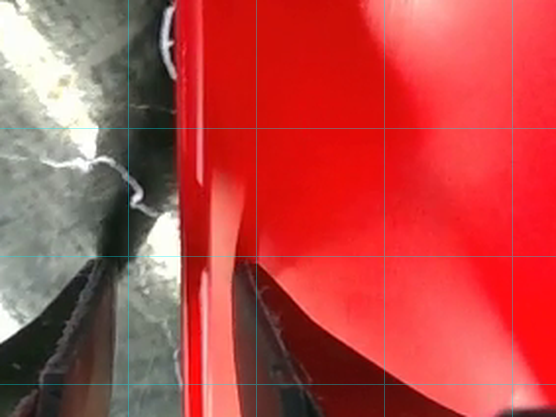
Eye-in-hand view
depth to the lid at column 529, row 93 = 13.3cm.
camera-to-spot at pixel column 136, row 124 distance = 13.5cm.
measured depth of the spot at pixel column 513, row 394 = 16.8cm.
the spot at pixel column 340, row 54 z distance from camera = 12.8cm.
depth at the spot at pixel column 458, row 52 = 12.9cm.
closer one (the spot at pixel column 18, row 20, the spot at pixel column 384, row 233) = The spot at pixel column 18, row 20.
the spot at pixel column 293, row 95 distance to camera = 13.0cm.
